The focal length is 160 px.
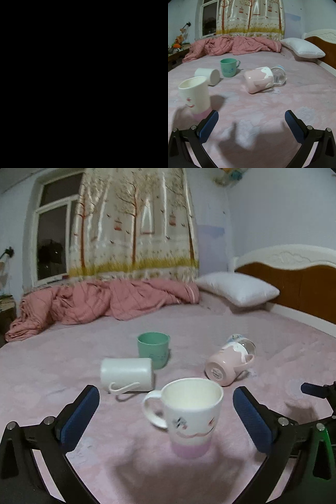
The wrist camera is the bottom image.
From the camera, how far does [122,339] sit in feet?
2.189

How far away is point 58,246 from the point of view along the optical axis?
46.46 inches

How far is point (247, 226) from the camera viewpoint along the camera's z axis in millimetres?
1125

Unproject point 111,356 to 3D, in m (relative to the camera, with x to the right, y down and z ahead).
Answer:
(-0.197, 0.070, 0.523)

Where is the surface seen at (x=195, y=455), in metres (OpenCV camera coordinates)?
(0.040, 0.169, 0.177)

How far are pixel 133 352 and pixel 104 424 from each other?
333 mm

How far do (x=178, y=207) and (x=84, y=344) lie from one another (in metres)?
1.387

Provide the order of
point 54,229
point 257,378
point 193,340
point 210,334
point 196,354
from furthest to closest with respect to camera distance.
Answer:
point 54,229 > point 210,334 > point 193,340 > point 196,354 > point 257,378

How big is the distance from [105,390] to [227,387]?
0.948ft

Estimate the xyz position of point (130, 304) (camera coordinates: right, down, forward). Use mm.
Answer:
(-262, -227, 1091)

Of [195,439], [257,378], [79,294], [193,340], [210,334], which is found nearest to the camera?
[195,439]

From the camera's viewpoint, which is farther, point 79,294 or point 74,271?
point 74,271

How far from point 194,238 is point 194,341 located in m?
1.148

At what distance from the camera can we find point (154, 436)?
22.2 cm

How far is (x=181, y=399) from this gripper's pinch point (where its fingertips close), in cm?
9.3

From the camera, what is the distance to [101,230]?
1.065 m

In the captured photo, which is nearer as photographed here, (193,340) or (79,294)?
(193,340)

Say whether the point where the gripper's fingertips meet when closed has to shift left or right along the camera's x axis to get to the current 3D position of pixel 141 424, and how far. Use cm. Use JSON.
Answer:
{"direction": "left", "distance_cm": 4.3}

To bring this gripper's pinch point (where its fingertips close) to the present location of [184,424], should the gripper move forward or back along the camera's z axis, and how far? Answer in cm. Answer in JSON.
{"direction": "forward", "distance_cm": 3.1}

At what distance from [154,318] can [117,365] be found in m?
0.652

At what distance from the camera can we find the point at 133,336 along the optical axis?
0.700 m

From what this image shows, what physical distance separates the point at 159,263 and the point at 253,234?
94.8 centimetres

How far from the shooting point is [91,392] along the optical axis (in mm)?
91

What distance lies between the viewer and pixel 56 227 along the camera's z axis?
42.97 inches

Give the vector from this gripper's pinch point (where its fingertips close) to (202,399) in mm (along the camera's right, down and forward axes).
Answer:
(50, 49, 76)

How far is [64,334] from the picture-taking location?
759mm

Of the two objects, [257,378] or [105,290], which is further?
[105,290]
